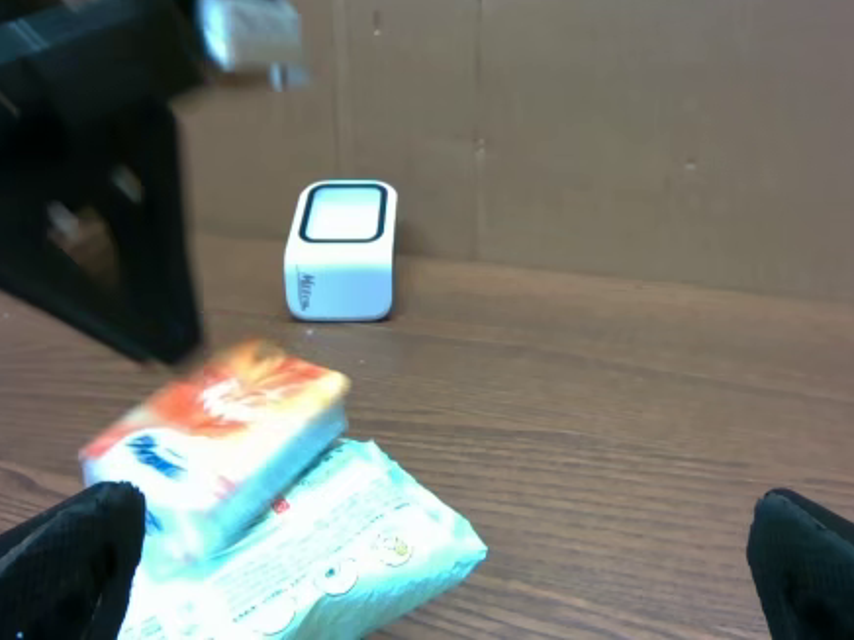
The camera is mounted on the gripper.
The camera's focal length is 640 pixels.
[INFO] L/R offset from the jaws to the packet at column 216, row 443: Left: 0.072 metres.
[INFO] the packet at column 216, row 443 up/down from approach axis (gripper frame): Down: 0.055 metres.
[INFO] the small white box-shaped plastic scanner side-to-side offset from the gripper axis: Left: 0.092 metres.
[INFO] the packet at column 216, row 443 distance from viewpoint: 0.196 metres.
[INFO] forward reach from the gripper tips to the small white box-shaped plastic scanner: 0.415 metres.
